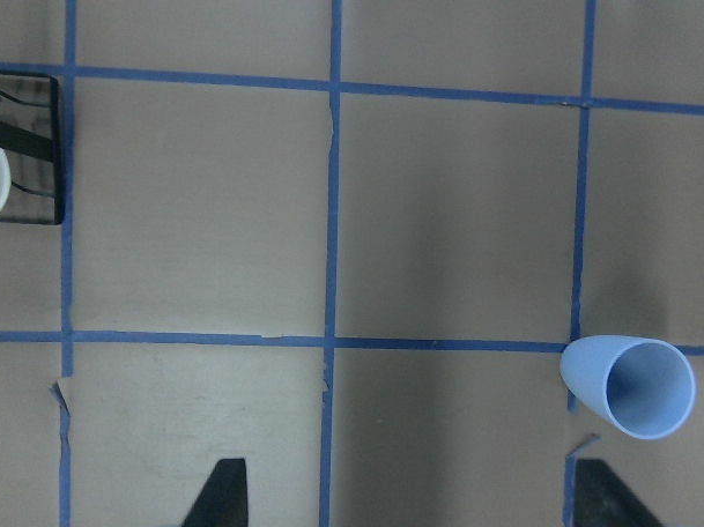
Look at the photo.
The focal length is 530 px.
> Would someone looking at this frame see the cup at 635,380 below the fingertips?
No.
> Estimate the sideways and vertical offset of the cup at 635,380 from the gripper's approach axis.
23.7 centimeters right, then 7.2 centimeters down.
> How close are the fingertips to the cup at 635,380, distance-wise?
Approximately 41.1 centimeters.
